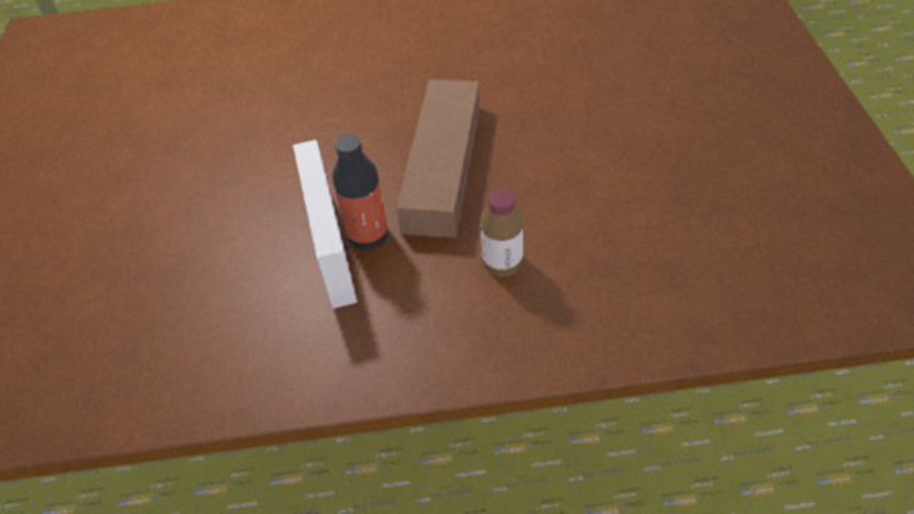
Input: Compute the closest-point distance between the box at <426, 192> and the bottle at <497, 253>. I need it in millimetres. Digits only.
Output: 46
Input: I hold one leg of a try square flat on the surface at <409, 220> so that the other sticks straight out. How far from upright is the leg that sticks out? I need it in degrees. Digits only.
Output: 90
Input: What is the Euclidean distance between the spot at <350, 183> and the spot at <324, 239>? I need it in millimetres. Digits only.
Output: 76
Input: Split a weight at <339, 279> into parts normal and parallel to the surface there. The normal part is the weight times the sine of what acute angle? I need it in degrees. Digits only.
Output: 0
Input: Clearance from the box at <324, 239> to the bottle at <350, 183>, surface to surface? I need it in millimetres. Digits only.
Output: 7
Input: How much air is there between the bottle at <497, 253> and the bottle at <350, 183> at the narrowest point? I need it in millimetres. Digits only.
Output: 130
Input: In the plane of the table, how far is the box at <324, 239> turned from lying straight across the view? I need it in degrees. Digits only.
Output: 74
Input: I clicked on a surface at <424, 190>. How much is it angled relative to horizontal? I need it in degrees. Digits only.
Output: 0
